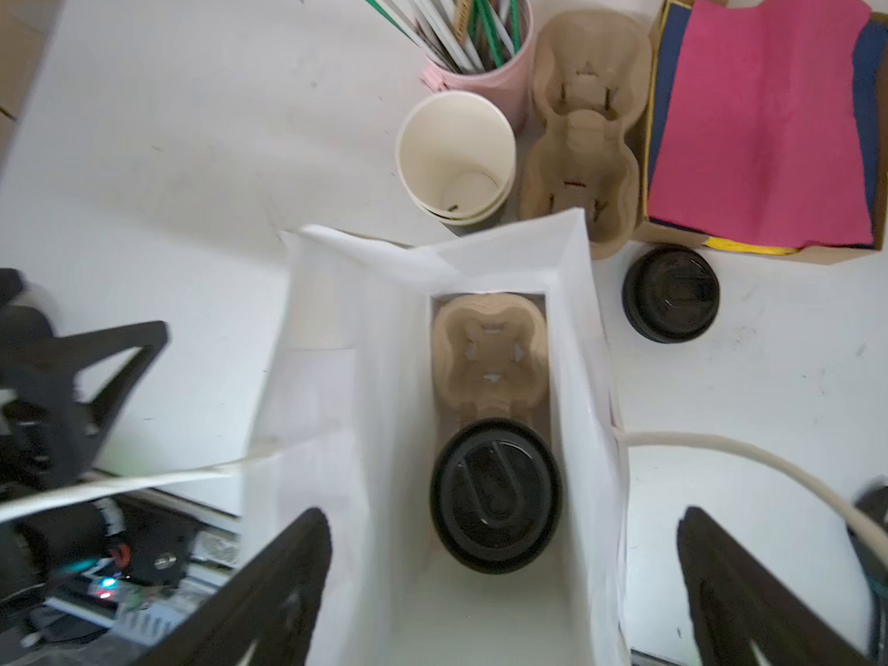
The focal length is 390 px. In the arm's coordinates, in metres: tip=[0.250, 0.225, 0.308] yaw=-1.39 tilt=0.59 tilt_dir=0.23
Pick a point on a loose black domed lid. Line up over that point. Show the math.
Loose black domed lid: at (670, 295)
Spot straight below the gripper: (512, 405)
Error right in the picture ~ 0.148 m
Error up in the picture ~ 0.098 m
Picture right, in the arm's axes = (cos(yaw), sin(yaw)) = (cos(-1.39), sin(-1.39)) = (0.180, -0.984)
Picture up, in the arm's axes = (-sin(yaw), cos(yaw)) = (0.984, 0.180)
Move = error right * picture right + error up * picture up = 0.148 * (0.180, -0.984) + 0.098 * (0.984, 0.180) = (0.123, -0.128) m
New position = tip + move = (0.250, 0.225) + (0.123, -0.128) = (0.373, 0.097) m
Distance to move = sqrt(0.123**2 + (-0.128)**2) = 0.178 m
Lined up before the move (within 0.02 m)? 0.178 >= 0.02, so no
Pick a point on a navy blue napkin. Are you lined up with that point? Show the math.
Navy blue napkin: at (666, 87)
Spot straight below the gripper: (512, 405)
Error right in the picture ~ 0.143 m
Error up in the picture ~ 0.276 m
Picture right, in the arm's axes = (cos(yaw), sin(yaw)) = (cos(-1.39), sin(-1.39)) = (0.180, -0.984)
Picture up, in the arm's axes = (-sin(yaw), cos(yaw)) = (0.984, 0.180)
Move = error right * picture right + error up * picture up = 0.143 * (0.180, -0.984) + 0.276 * (0.984, 0.180) = (0.297, -0.091) m
New position = tip + move = (0.250, 0.225) + (0.297, -0.091) = (0.547, 0.134) m
Distance to move = sqrt(0.297**2 + (-0.091)**2) = 0.311 m
Lined up (within 0.02 m)? 0.311 >= 0.02, so no
